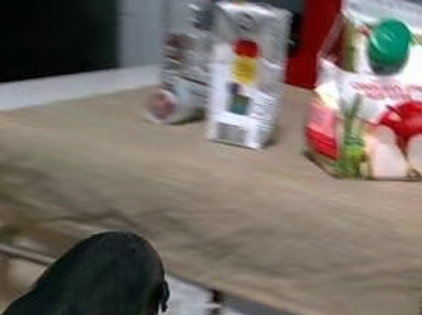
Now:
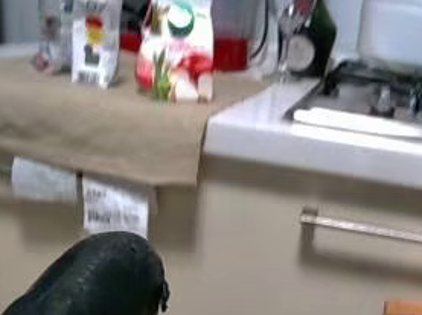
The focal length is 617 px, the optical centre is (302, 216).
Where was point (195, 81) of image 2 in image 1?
[405, 146]
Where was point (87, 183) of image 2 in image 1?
[229, 310]
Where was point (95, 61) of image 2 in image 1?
[244, 107]
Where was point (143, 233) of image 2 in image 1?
out of view
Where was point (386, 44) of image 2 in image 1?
out of view
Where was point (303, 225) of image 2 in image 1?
out of view
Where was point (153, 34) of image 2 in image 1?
[341, 68]
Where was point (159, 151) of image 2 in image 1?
[353, 276]
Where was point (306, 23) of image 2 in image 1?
out of view
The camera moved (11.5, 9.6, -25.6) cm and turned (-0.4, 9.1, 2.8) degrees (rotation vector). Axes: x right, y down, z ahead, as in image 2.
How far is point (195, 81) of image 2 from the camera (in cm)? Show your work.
Match in image 1: (405, 146)
Lens distortion: small
Corrected for the turn = (405, 146) rotated by (0.4, -9.1, -2.8) degrees = (303, 140)
Disparity in x = 303 - 195 = 108 px
Pixels from centre = 303 - 302 = 1 px
Depth = (focal length * move right - pixels from centre * move ahead) / disparity = (617 * 11.5 - 1 * (-25.6)) / 108 = (7095.5 - (-25.6)) / 108 = 7121.1 / 108 = 65.9 cm
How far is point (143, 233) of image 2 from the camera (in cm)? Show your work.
Match in image 1: out of view, so can't triangulate
Estimated depth ≈ 63.3 cm
